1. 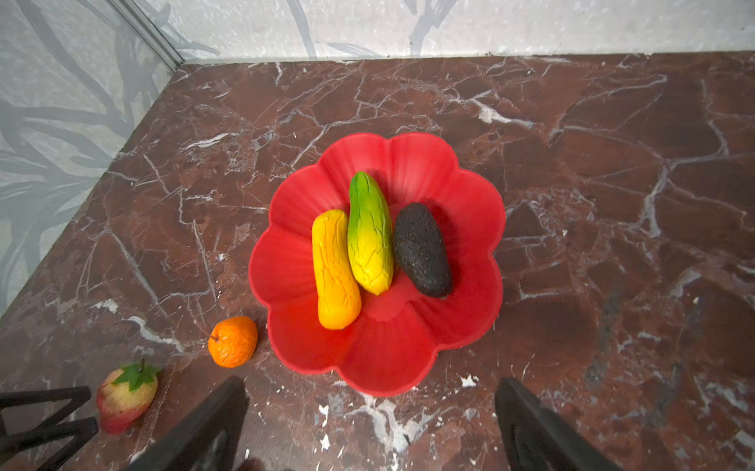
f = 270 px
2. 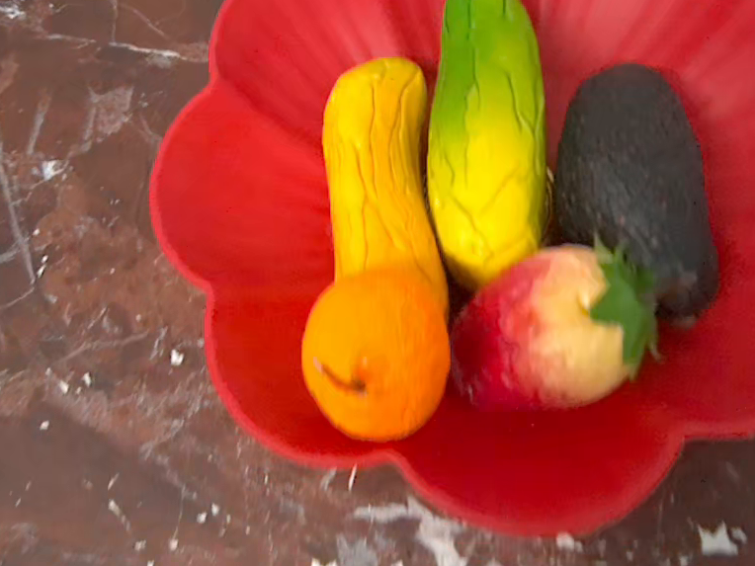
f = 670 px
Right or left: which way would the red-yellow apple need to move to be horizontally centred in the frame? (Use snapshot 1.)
right

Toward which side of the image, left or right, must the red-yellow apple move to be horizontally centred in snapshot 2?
left

